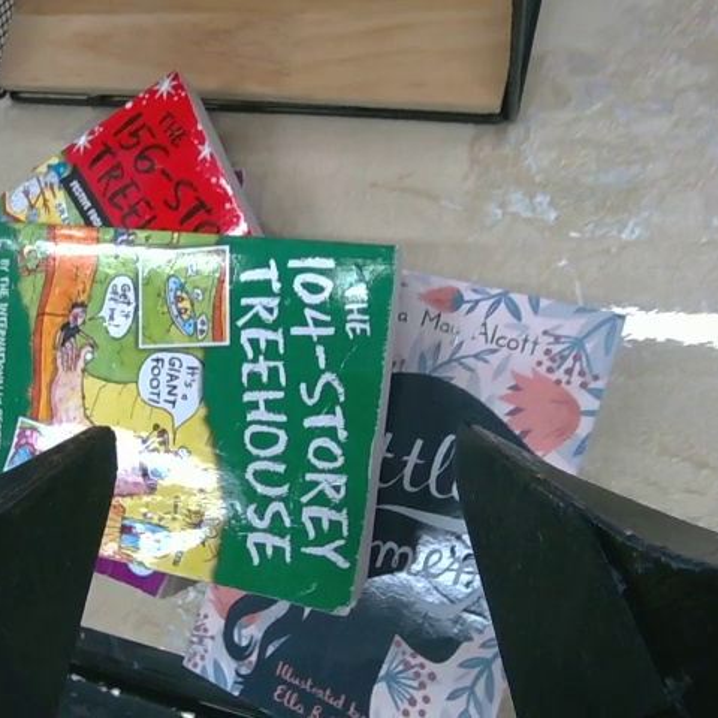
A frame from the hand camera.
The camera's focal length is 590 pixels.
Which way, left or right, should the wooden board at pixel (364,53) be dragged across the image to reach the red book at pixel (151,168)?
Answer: left
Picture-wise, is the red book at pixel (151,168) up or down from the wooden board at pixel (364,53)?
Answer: down
